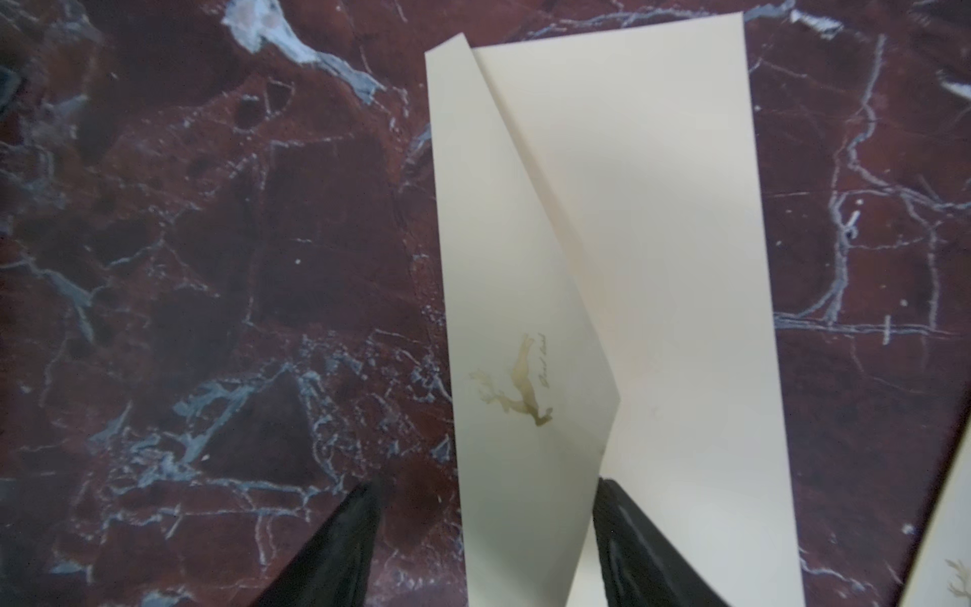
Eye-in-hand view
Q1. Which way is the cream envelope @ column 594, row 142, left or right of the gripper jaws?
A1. right

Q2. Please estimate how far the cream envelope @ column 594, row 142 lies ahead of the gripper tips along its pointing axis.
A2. 2.6 inches

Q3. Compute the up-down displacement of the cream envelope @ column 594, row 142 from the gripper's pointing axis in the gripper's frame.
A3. 3.2 inches up

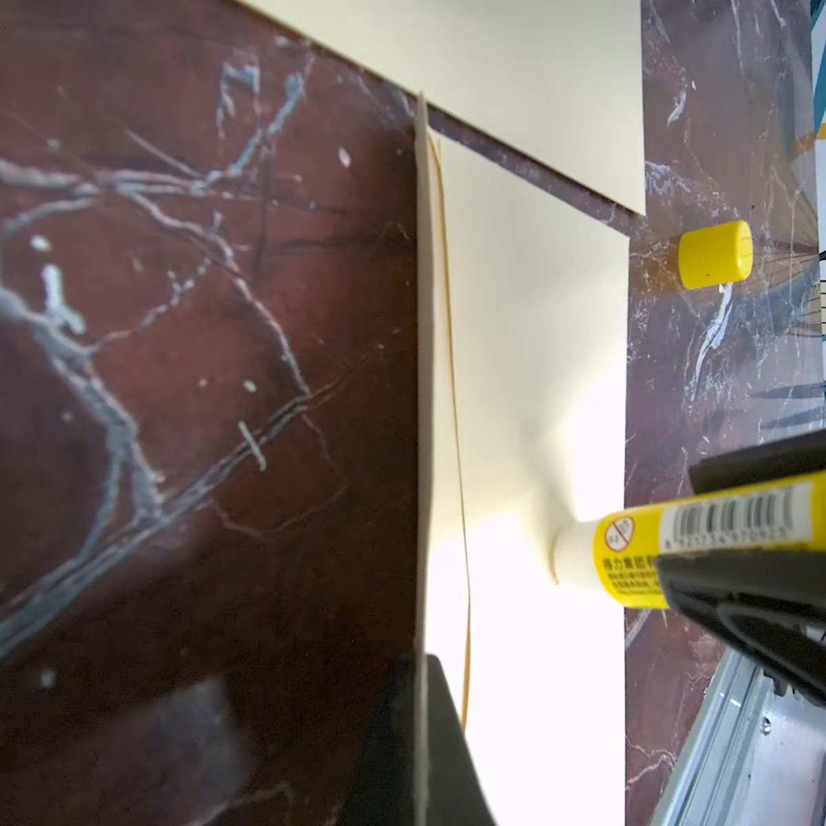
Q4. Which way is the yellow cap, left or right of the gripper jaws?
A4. right

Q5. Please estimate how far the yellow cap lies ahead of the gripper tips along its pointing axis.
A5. 6.3 inches

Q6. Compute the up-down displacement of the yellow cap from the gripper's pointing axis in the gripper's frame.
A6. 2.1 inches up

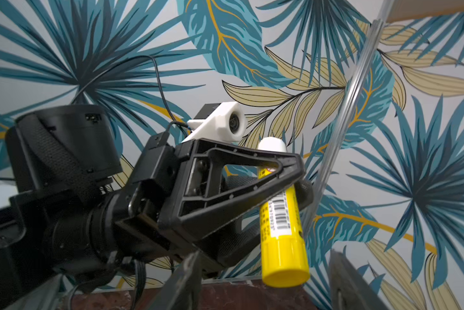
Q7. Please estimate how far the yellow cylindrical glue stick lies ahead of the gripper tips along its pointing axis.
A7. 0.6 inches

